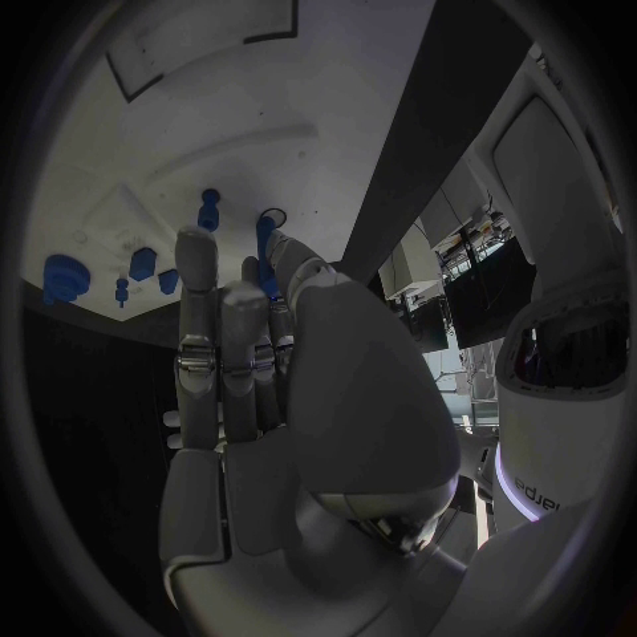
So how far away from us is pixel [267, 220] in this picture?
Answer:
12.6 centimeters
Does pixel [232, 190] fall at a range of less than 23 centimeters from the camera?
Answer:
yes
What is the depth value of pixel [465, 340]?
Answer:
90.3 centimeters
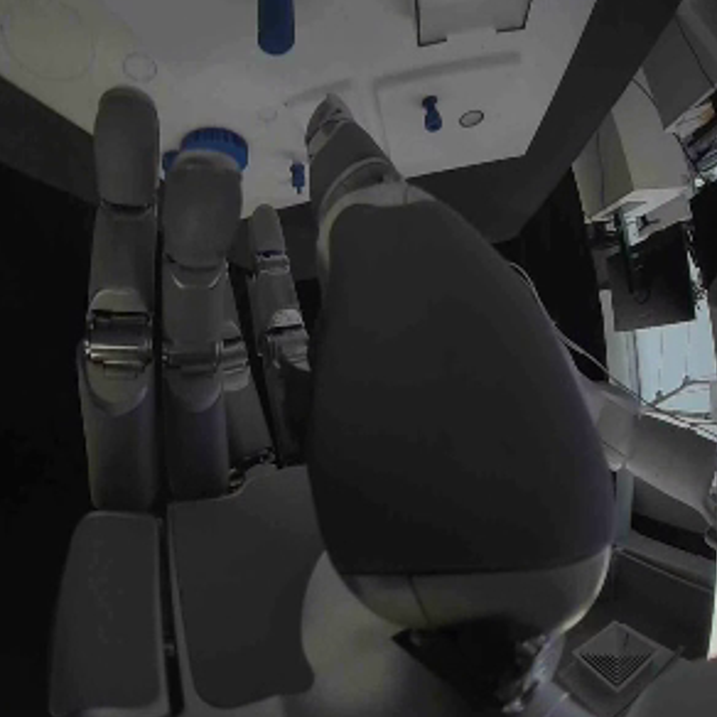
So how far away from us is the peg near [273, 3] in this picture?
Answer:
9.7 centimeters
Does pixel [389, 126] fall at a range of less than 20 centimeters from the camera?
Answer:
no
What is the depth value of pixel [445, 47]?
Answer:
17.3 centimeters
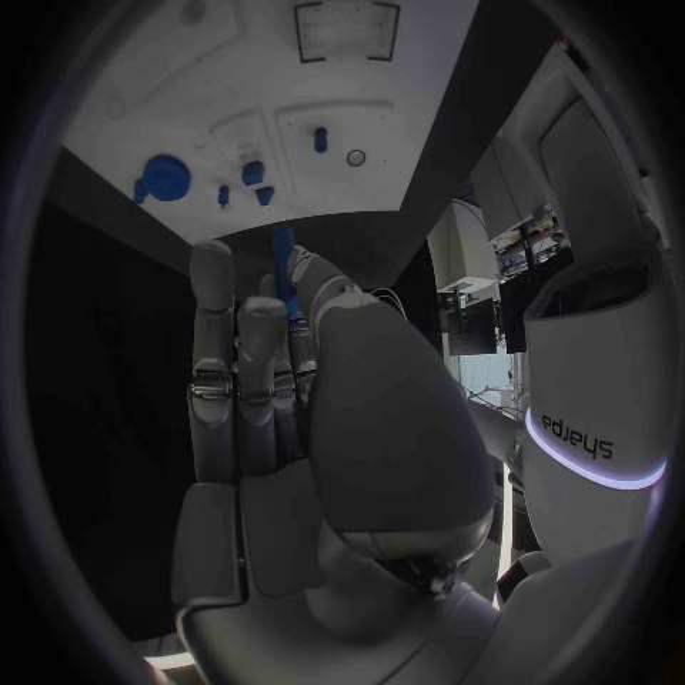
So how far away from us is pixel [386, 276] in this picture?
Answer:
59.0 centimeters
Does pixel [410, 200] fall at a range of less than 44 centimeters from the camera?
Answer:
yes
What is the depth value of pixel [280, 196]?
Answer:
23.0 centimeters
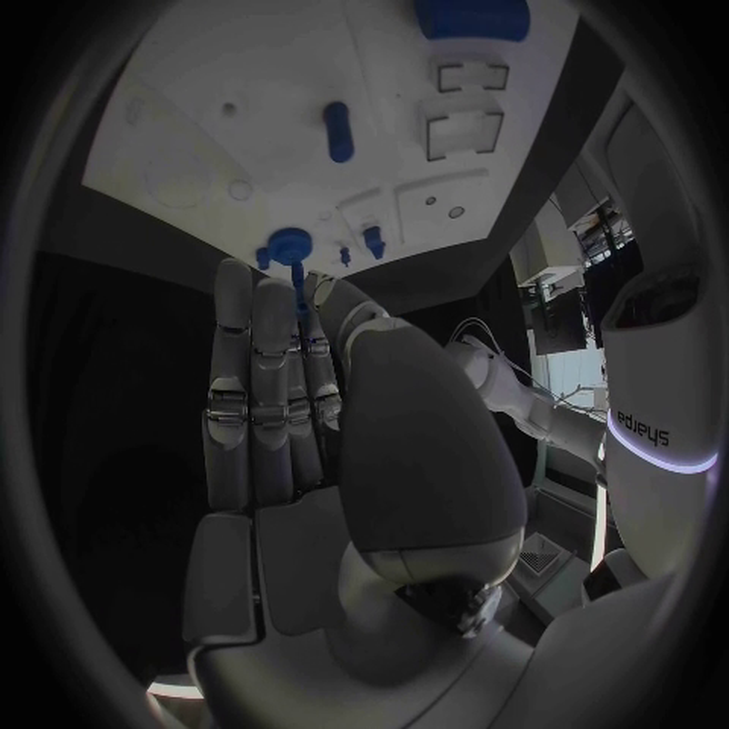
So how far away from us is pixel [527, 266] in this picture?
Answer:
120.4 centimeters
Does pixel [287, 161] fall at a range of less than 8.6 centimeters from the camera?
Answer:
no
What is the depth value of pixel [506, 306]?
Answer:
124.5 centimeters
